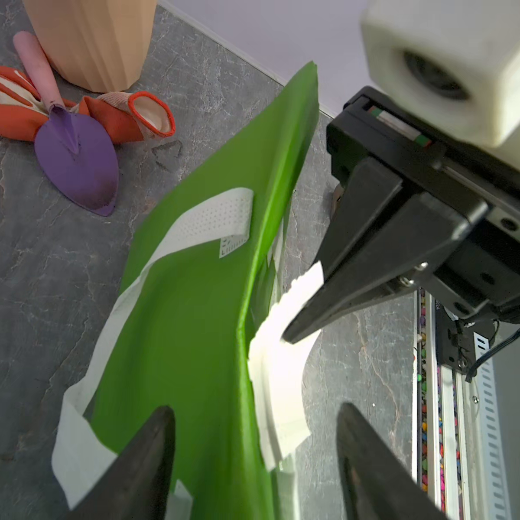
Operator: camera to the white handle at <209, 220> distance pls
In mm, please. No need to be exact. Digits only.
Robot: 137
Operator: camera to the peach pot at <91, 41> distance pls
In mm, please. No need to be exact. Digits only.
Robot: 287
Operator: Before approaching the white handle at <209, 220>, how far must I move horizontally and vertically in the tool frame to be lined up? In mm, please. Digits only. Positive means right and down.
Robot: [-19, -40]
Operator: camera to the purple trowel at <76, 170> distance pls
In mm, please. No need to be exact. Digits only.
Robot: 294
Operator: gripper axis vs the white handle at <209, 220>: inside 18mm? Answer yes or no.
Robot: No
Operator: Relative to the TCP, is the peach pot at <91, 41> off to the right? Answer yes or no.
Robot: No
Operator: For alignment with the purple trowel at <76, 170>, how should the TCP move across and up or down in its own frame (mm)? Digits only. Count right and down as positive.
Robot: [-176, -28]
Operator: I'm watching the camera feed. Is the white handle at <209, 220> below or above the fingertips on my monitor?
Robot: Above
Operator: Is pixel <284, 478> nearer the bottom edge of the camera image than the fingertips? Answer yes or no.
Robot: Yes
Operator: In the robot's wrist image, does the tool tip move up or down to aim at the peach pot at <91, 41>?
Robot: up
